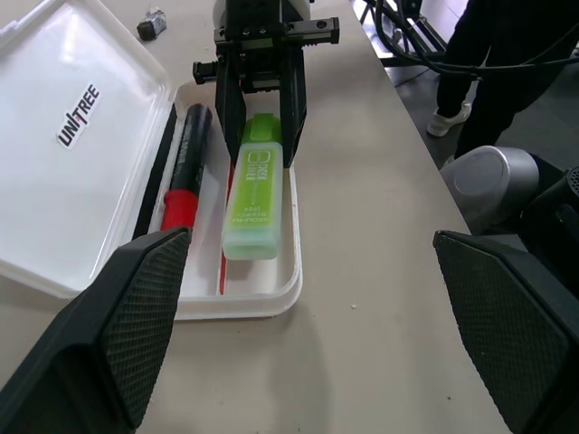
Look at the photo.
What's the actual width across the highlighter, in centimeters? 2.5
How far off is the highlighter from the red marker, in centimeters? 4.9
